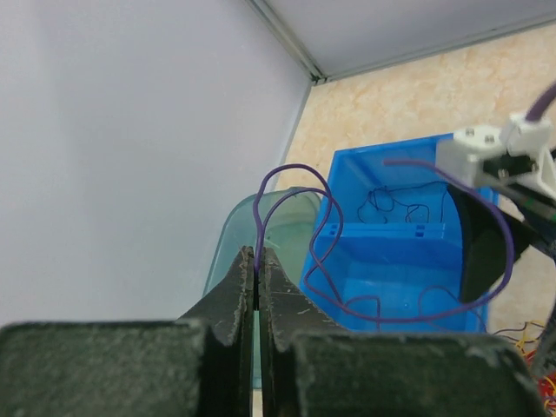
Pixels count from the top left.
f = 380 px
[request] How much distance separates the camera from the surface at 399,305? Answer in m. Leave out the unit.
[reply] 0.591
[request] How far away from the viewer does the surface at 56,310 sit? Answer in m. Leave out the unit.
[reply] 0.576
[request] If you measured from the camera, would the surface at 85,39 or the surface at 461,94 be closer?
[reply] surface at 85,39
